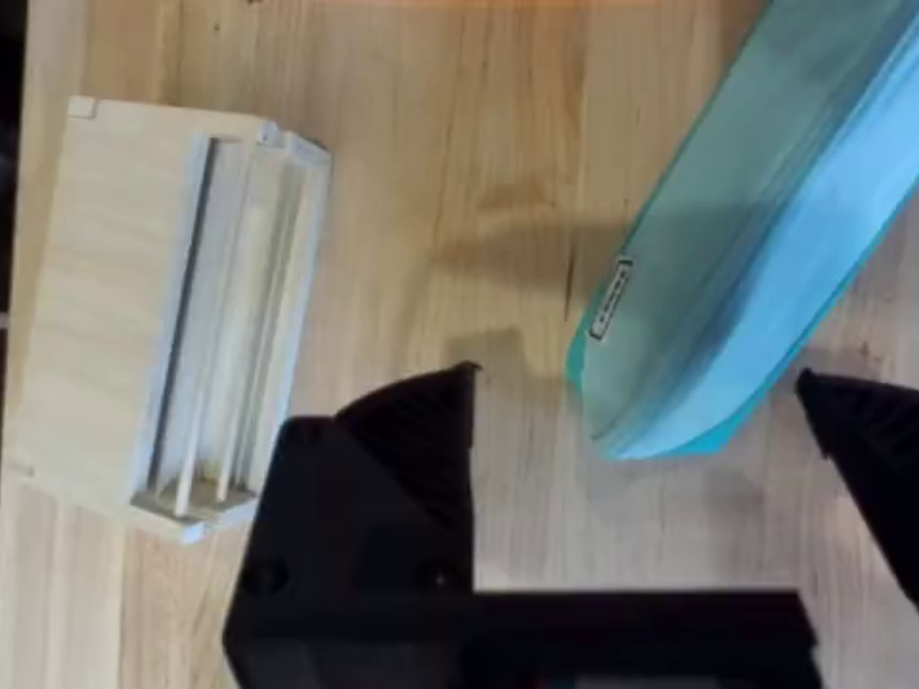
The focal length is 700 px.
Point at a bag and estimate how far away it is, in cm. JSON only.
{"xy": [770, 249], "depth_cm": 20.7}
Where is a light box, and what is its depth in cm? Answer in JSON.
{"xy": [167, 314], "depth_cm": 30.8}
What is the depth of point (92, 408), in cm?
31.7
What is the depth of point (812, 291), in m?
0.242
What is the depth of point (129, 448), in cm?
31.0
